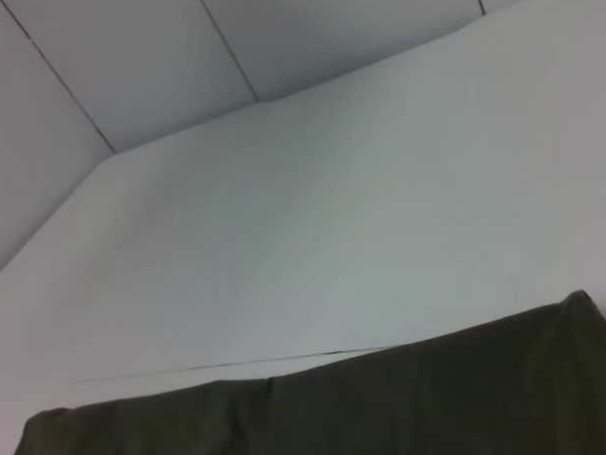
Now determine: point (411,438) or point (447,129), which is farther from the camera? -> Point (447,129)
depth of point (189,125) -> About 112.1 cm
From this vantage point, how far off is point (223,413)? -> About 46.9 cm
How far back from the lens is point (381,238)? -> About 54.8 cm
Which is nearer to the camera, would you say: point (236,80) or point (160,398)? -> Point (160,398)
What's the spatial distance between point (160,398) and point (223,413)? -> About 8.0 cm
